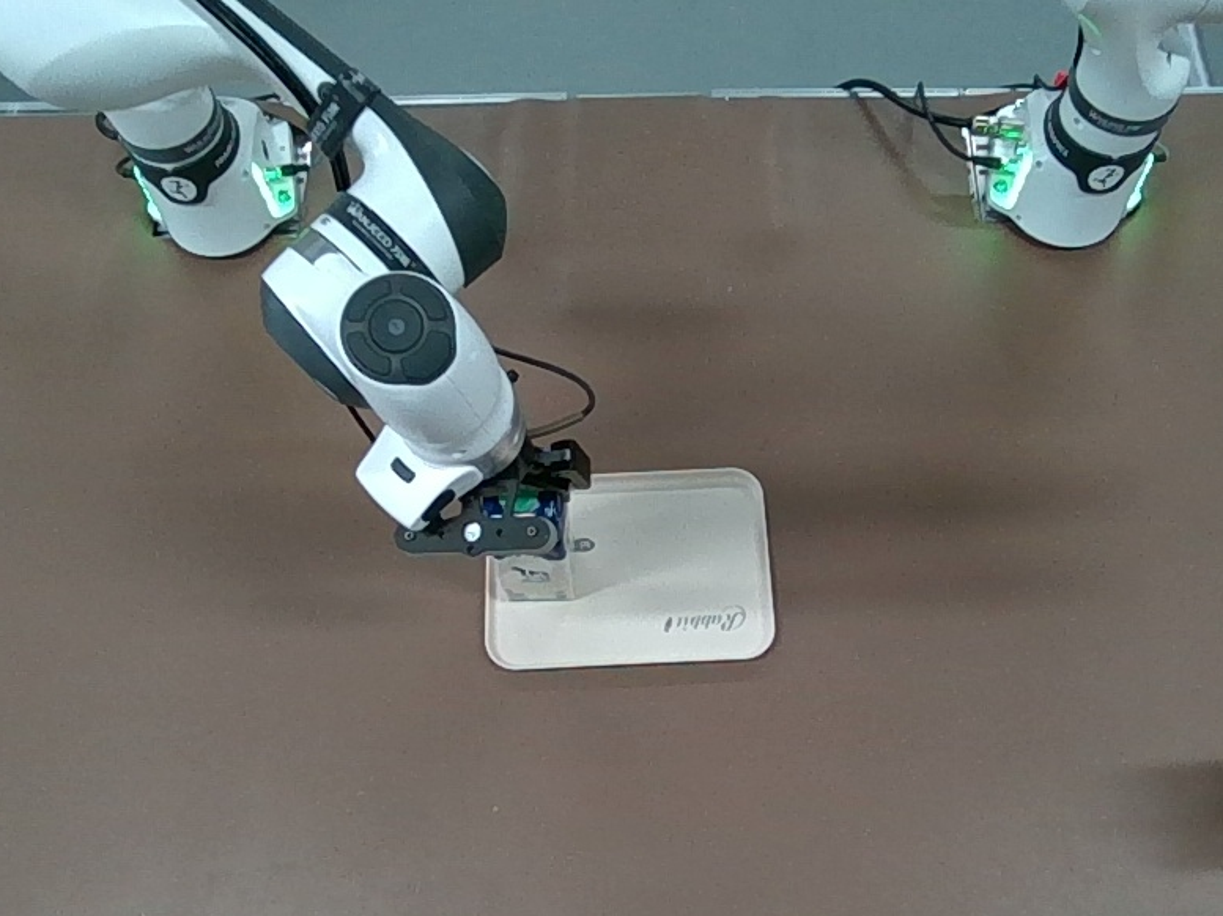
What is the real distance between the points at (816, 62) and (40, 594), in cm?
203.5
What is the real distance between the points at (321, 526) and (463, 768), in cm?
32.0
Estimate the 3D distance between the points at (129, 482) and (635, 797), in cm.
67.5
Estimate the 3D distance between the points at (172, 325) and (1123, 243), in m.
1.16
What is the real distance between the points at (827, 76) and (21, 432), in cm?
189.5
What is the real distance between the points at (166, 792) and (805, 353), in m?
0.85
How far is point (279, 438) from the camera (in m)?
1.20
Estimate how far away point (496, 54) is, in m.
2.43
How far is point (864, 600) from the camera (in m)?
1.11
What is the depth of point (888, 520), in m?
1.14
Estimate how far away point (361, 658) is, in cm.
110.4
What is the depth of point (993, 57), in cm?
241.6
